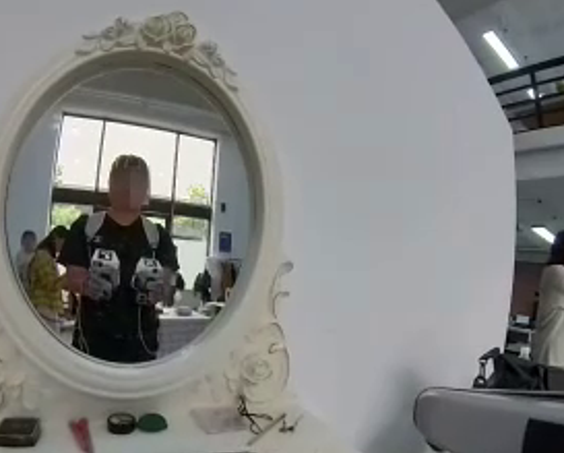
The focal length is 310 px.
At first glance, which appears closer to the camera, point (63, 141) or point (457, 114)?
point (63, 141)

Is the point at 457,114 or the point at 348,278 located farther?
the point at 457,114

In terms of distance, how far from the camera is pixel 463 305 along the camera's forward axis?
1.095 metres

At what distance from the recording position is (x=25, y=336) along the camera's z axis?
0.365 m

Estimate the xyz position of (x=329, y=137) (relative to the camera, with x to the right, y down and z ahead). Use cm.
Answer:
(11.0, -20.7, 74.4)

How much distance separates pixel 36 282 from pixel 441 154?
116.8cm

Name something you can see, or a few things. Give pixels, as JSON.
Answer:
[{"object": "mirror", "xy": [131, 236]}]

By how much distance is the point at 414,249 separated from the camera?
2.980 feet

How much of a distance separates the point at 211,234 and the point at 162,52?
34.4 cm

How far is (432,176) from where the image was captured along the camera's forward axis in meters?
0.998

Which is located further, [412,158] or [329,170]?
[412,158]

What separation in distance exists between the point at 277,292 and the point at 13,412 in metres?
0.532

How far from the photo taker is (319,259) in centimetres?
69.5

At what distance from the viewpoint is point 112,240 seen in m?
0.486

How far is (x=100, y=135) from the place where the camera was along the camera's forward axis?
492 mm

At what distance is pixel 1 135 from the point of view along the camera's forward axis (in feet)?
1.258

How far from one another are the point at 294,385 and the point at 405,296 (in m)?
0.440

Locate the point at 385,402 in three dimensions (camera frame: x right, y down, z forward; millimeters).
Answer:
(319, 494, 803)
